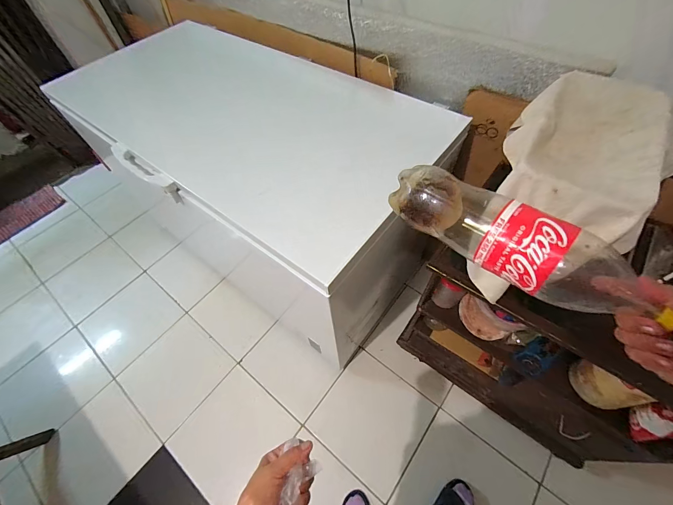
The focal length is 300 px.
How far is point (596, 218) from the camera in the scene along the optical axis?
1.612 feet

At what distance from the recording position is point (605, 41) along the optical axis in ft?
2.255

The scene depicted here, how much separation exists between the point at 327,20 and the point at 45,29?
180.3cm

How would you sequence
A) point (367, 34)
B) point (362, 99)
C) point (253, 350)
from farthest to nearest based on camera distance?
point (253, 350) > point (362, 99) > point (367, 34)

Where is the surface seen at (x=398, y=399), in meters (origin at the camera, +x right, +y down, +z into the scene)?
(0.254, 0.597, 1.208)

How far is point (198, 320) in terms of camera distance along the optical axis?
55.56 inches

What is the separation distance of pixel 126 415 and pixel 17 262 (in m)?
1.194

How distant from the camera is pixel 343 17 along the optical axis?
3.200 ft

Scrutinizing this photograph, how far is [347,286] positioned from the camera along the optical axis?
1.271 meters

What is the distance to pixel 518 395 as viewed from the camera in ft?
3.235

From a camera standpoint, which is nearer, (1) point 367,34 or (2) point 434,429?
(1) point 367,34

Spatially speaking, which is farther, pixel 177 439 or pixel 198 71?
pixel 198 71

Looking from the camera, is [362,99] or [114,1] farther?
[114,1]

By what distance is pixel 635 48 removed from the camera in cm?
66.3

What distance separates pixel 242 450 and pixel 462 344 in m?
0.926

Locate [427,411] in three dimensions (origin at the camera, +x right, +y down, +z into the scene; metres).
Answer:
(0.359, 0.631, 1.177)

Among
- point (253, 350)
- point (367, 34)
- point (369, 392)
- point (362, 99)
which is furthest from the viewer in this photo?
point (253, 350)

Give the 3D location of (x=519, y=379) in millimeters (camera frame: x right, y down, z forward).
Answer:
(577, 398, 936)

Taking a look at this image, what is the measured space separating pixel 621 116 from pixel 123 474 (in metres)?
1.833

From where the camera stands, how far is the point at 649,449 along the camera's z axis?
740 mm

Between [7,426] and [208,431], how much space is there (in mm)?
883

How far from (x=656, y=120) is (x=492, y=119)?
0.372m

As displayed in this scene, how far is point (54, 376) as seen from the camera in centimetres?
140.9
